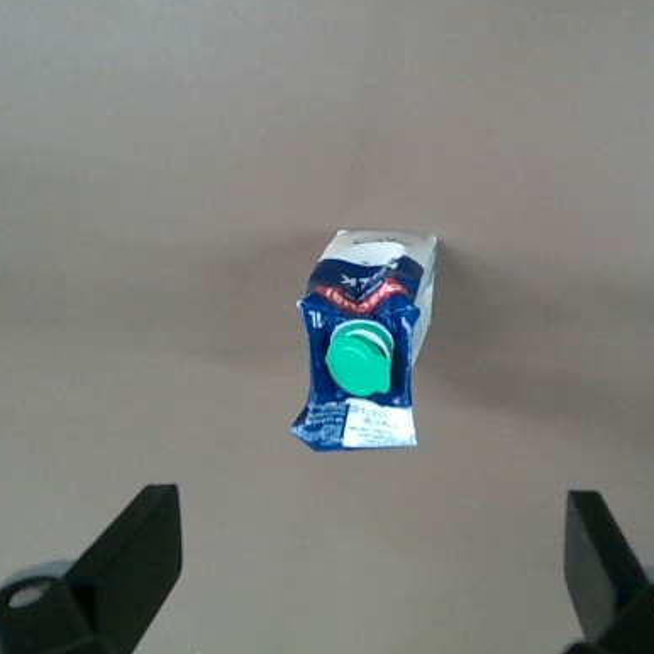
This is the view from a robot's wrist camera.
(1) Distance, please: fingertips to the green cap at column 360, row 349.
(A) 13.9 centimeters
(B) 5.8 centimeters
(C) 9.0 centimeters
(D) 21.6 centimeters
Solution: (A) 13.9 centimeters
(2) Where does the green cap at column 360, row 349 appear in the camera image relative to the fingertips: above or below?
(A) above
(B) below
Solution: (A) above
